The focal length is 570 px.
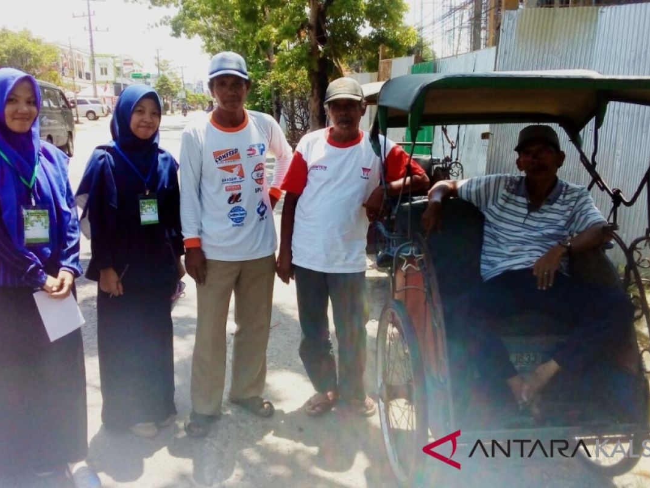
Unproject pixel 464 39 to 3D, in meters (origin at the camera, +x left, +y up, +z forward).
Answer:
(-6.54, 9.55, 26.76)

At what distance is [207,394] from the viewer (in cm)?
313

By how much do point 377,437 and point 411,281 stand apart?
35.9 inches

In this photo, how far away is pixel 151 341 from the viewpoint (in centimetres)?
304

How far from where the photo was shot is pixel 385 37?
37.9ft

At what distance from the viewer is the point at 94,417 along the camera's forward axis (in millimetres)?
3284

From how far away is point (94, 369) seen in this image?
12.6 feet

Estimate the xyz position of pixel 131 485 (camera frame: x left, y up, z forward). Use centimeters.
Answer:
(90, -112, 268)

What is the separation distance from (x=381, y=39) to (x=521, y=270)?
9746 mm

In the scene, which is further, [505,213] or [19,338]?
[505,213]

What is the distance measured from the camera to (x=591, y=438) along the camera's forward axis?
8.36ft

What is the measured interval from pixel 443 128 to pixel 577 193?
320 cm

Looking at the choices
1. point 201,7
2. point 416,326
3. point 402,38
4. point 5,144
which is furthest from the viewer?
point 201,7

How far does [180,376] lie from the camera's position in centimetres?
381

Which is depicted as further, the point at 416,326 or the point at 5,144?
the point at 416,326

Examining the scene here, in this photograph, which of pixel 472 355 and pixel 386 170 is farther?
pixel 386 170

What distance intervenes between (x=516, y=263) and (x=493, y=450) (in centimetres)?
97

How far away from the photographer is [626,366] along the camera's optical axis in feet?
8.00

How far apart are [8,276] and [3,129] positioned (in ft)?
1.97

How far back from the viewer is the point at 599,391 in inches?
98.4

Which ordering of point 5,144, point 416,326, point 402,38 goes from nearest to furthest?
1. point 5,144
2. point 416,326
3. point 402,38

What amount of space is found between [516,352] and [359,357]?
90 centimetres

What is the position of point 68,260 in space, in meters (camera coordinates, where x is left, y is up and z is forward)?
(1.12, -0.07, 2.53)
